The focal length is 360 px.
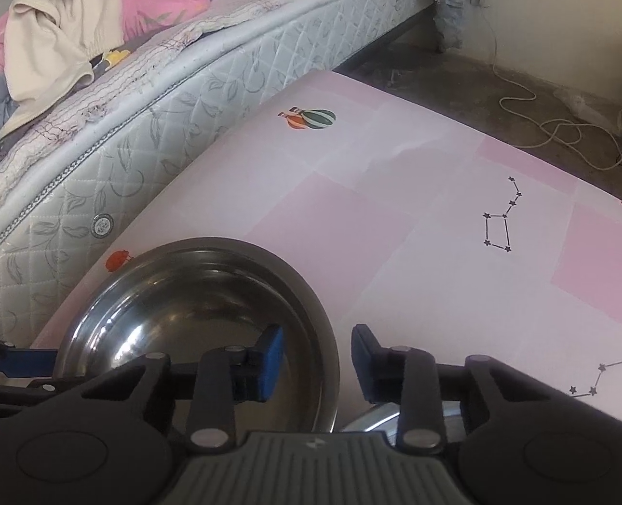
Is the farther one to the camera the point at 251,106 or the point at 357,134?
the point at 251,106

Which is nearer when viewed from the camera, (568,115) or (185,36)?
(185,36)

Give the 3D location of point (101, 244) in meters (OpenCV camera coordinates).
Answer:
(-0.347, -0.012, 0.524)

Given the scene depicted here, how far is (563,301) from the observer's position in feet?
0.634

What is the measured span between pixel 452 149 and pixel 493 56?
54.35 inches

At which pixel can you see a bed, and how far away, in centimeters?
[176,99], 52.7 centimeters

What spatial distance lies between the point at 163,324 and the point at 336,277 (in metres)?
0.112

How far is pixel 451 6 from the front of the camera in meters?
0.964

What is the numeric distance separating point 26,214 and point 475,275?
1.781ft

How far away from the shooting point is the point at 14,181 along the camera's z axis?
35.3 cm

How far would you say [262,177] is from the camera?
29.8 centimetres

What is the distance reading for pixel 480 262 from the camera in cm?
22.3

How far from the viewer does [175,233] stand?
27.5 cm

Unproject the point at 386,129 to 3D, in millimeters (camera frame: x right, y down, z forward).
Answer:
(70, -114, 316)

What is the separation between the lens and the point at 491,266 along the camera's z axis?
8.65 inches

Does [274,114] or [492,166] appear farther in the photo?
[274,114]

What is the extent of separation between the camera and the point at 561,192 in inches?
9.80

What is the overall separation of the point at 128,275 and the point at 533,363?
0.773 ft
